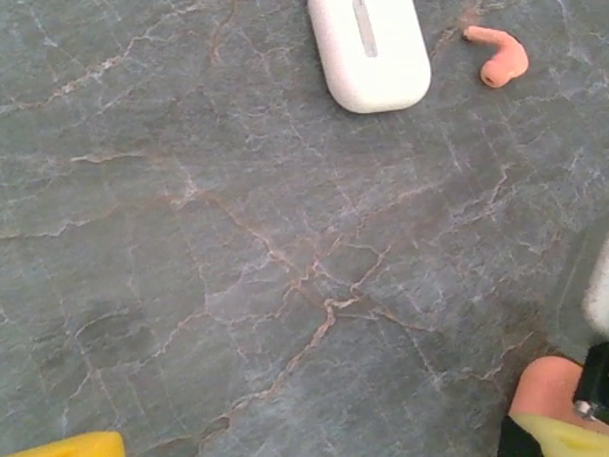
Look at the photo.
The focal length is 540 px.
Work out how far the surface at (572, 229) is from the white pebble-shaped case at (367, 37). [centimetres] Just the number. 13.3
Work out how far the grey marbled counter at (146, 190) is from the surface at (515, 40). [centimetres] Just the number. 17.2
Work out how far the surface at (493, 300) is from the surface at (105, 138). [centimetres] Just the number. 16.7
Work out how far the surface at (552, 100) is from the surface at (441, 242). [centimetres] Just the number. 10.0
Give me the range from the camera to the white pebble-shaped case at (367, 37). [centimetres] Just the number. 20.4
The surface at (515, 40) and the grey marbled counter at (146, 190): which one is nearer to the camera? grey marbled counter at (146, 190)
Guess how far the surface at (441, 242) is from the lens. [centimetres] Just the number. 22.4
